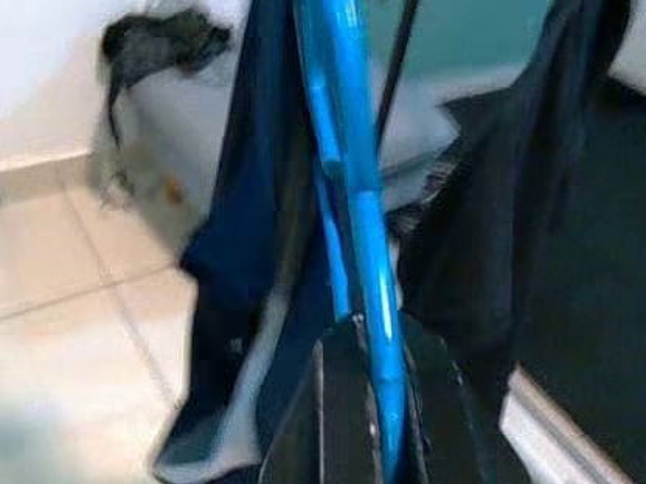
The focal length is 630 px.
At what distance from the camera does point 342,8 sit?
98 mm

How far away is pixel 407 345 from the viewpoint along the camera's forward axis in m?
0.087

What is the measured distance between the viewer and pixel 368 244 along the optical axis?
0.086 m

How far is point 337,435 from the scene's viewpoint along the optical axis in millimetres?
72

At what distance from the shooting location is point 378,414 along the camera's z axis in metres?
0.077

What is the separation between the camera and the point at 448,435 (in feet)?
0.240

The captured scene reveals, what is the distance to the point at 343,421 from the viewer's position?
74 millimetres
